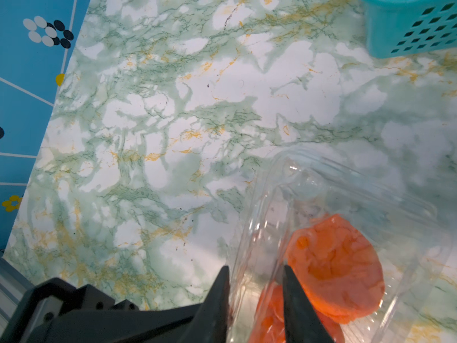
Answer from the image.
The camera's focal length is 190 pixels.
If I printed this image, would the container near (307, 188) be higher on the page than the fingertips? Yes.
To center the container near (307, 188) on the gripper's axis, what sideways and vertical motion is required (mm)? It's 62mm to the right and 26mm down in the gripper's frame.
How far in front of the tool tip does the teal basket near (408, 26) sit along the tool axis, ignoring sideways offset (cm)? About 11.7cm.
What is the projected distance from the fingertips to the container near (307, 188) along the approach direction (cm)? 11.9cm more.
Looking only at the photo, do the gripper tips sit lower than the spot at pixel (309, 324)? No.
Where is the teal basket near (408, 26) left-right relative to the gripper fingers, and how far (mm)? Best guess: 121mm to the right.
